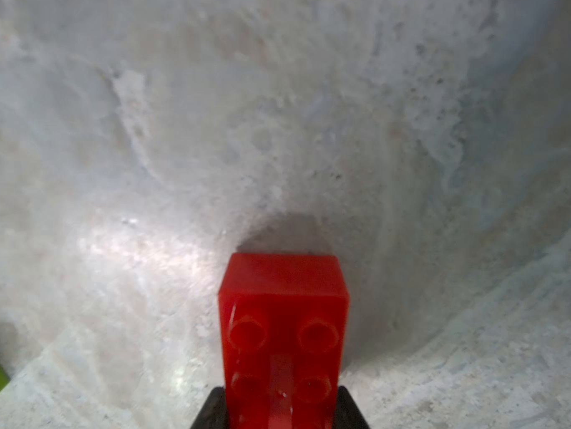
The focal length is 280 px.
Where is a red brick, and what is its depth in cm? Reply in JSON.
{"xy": [282, 341], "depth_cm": 7.2}
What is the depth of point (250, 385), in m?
0.08
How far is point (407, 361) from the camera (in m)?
0.10
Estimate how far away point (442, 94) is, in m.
0.07
